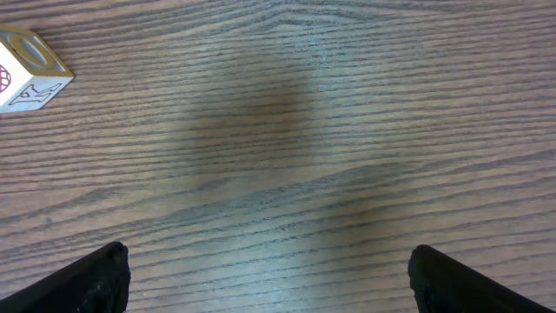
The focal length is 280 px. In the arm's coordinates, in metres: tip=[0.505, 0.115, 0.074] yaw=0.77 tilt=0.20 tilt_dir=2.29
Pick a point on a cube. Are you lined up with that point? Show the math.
Cube: at (36, 74)
Going straight down, the gripper lands at: (274, 185)
Error right in the image: about -0.113 m
Error up in the image: about 0.062 m
Image right, in the arm's axes = (cos(yaw), sin(yaw)) = (cos(0.77), sin(0.77)) = (0.718, 0.696)
Image up, in the arm's axes = (-sin(yaw), cos(yaw)) = (-0.696, 0.718)
Move = error right * image right + error up * image up = -0.113 * (0.718, 0.696) + 0.062 * (-0.696, 0.718) = (-0.124, -0.034) m
Goal = tip + move = (0.505, 0.115) + (-0.124, -0.034) = (0.381, 0.081) m
Length of the move = sqrt((-0.124)^2 + (-0.034)^2) = 0.129 m
Lined up (within 0.02 m)? 0.129 >= 0.02, so no
